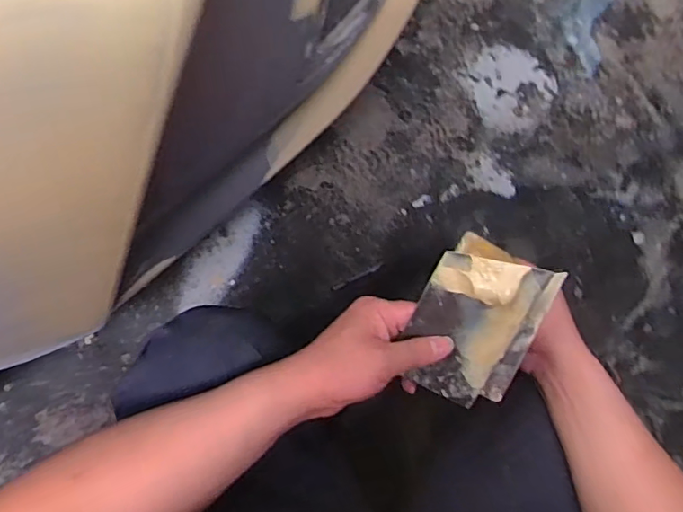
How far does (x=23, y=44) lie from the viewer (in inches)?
7.35

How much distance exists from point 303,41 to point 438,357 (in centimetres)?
25.8

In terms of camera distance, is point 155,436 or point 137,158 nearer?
point 137,158

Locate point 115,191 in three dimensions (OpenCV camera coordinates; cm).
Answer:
(-12.1, -3.4, 28.8)

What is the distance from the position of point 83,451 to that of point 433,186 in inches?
24.14

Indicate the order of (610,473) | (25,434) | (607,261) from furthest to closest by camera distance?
(607,261) → (25,434) → (610,473)

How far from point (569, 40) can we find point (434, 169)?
31.5 centimetres

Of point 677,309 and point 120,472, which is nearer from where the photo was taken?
point 120,472

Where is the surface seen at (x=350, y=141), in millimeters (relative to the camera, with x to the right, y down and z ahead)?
(13, -176, 824)

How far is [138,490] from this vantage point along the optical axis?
0.332 meters

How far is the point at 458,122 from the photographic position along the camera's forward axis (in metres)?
0.838

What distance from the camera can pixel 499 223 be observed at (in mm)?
816

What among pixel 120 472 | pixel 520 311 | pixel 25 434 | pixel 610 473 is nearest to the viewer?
pixel 120 472

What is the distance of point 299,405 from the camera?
0.376 meters

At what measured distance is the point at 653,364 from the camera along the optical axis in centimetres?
79.7

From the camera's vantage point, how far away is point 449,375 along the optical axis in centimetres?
41.2

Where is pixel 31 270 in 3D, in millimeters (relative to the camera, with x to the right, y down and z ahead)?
(-183, 9, 318)

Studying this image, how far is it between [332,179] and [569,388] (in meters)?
0.468

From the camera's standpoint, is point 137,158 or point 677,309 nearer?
point 137,158

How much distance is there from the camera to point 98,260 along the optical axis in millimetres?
365

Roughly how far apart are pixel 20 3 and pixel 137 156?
99 mm

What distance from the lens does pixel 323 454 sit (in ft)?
1.521

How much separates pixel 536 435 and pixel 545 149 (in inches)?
19.63
